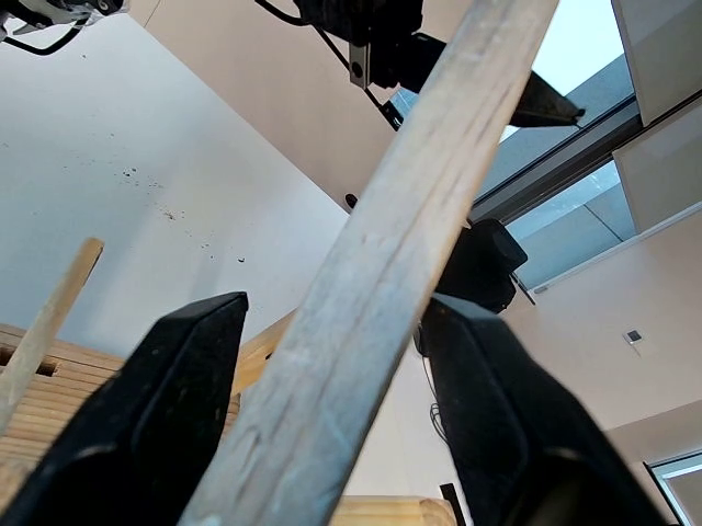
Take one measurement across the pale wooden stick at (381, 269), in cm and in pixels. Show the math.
Actual size ≈ 2.5 cm
Edge pixels: (335, 244), (429, 295)
Size in the image = √((429 - 335)² + (295 - 244)²) = 107 px
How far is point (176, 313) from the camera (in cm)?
7.6
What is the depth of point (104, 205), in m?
0.390
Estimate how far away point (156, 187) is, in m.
0.466
